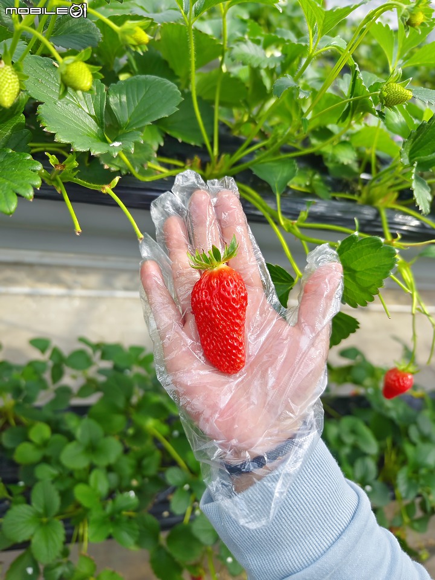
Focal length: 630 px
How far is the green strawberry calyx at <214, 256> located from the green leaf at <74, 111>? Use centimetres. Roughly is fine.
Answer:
13cm.
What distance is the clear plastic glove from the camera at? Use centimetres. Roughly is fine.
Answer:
46cm.
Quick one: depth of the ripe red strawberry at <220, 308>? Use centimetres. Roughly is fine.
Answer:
41cm.
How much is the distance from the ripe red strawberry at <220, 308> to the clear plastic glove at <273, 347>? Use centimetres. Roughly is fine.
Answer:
7cm.
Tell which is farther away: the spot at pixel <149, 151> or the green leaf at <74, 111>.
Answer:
The spot at pixel <149, 151>.
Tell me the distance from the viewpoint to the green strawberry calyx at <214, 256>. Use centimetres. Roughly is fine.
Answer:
41cm.
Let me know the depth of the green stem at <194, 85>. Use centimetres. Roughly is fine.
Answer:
46cm.
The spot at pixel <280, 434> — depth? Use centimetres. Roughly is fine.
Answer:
44cm.
